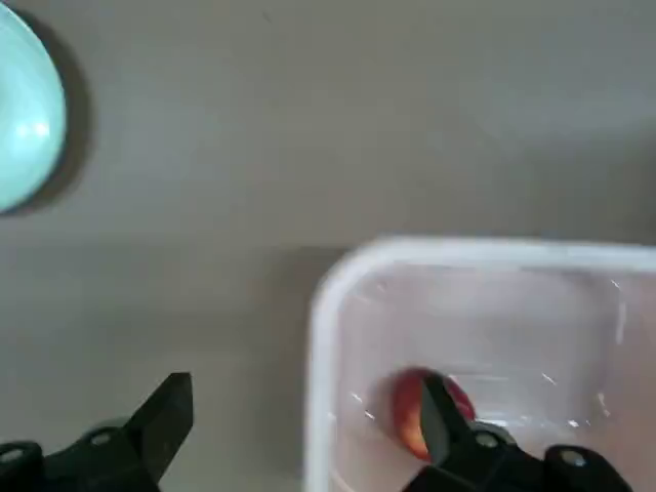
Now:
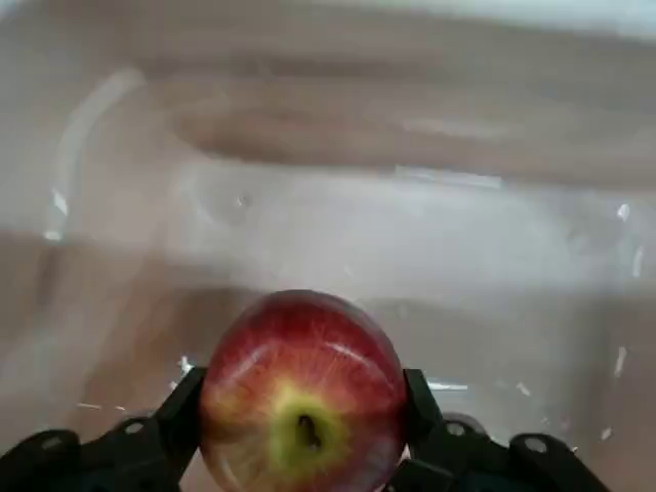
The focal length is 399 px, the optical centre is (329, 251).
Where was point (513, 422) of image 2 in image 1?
[547, 403]
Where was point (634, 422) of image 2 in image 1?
[624, 399]
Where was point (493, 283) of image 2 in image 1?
[532, 319]
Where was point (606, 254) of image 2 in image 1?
[603, 297]
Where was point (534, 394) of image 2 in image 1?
[560, 385]
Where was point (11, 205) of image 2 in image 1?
[231, 290]
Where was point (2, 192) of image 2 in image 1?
[226, 283]
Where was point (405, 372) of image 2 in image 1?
on the gripper
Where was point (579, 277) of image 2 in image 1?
[586, 312]
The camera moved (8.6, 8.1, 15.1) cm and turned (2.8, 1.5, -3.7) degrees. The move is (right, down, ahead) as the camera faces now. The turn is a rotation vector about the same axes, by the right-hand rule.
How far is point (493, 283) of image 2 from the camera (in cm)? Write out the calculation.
In image 1: (532, 319)
Lens distortion: small
Corrected for the turn = (532, 319) rotated by (-2.8, -1.5, 3.7) degrees = (516, 351)
Parallax in y = 351 − 283 = 68 px
Pixels from centre = 351 − 251 = 100 px
Depth = (focal length × move down − pixels from centre × move ahead) ÷ parallax = (399 × 8.1 − 100 × 15.1) ÷ 68 = (3231.9 − 1510) ÷ 68 = 1721.9 ÷ 68 = 25.3 cm
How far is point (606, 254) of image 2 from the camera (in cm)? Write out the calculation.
In image 1: (603, 297)
Lens distortion: small
Corrected for the turn = (603, 297) rotated by (-2.8, -1.5, 3.7) degrees = (586, 333)
Parallax in y = 333 − 254 = 79 px
Pixels from centre = 333 − 251 = 82 px
Depth = (focal length × move down − pixels from centre × move ahead) ÷ parallax = (399 × 8.1 − 82 × 15.1) ÷ 79 = (3231.9 − 1238.2) ÷ 79 = 1993.7 ÷ 79 = 25.2 cm
